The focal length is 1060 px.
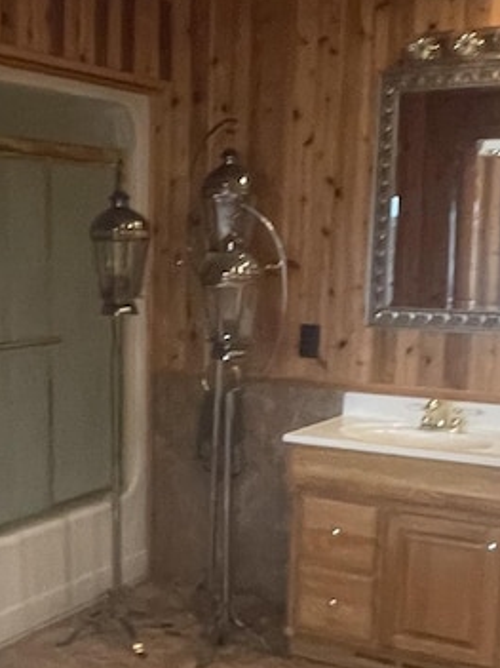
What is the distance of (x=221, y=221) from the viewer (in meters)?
4.22

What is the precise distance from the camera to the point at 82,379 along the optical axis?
442cm

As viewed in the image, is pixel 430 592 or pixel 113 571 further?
pixel 113 571

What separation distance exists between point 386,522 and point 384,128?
1474 mm

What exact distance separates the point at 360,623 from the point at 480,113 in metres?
1.85

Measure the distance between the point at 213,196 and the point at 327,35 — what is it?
0.74 meters

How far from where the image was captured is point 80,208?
435cm

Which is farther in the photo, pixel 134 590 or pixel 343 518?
pixel 134 590

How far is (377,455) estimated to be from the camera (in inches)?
143

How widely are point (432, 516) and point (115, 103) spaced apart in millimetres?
2072

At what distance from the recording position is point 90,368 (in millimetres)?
4461

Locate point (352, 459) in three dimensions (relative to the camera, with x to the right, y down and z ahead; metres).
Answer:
(0.35, 0.44, 3.68)

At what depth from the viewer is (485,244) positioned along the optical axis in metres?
3.95

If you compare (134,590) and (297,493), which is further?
(134,590)

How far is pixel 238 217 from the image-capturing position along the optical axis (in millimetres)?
4253

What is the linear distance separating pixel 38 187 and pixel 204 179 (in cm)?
69

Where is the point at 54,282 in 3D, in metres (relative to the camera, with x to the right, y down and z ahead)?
(-0.79, -0.21, 4.23)

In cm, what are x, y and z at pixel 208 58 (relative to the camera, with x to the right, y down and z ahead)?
(-18, -112, 446)

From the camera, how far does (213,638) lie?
12.9ft

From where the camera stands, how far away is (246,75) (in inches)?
173

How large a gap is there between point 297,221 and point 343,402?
2.42ft
